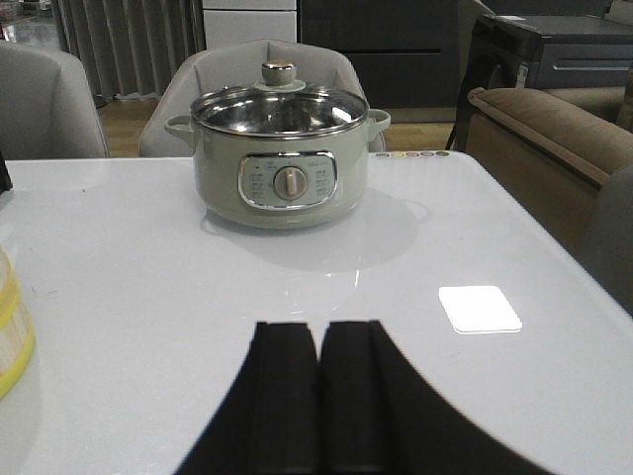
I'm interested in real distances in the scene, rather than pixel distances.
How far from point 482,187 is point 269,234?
0.369 metres

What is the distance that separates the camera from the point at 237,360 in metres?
0.448

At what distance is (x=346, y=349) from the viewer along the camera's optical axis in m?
0.106

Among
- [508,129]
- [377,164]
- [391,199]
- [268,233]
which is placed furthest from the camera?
[508,129]

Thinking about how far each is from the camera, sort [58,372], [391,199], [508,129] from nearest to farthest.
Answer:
1. [58,372]
2. [391,199]
3. [508,129]

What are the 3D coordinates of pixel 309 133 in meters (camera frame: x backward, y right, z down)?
(-0.575, -0.005, -0.110)

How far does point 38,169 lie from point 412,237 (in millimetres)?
631

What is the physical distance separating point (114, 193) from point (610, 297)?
0.680 m

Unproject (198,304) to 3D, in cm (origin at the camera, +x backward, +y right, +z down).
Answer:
(-51.8, -12.2, 8.3)

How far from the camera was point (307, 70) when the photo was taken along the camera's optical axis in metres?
1.010

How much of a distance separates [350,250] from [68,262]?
0.341 m

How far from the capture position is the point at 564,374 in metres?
0.440

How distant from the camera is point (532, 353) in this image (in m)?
0.463

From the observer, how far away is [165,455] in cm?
36.5

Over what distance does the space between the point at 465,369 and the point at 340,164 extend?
285mm

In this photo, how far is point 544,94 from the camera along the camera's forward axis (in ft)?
4.945

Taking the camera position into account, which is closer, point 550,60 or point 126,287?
point 126,287

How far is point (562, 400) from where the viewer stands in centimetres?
41.5

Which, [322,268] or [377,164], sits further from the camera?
[377,164]

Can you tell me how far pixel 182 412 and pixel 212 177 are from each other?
30.7cm

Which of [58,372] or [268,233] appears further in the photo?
[268,233]

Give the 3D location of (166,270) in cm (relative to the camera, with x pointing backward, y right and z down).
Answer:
(-57.4, -17.2, 5.2)

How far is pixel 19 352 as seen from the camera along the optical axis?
0.429 metres
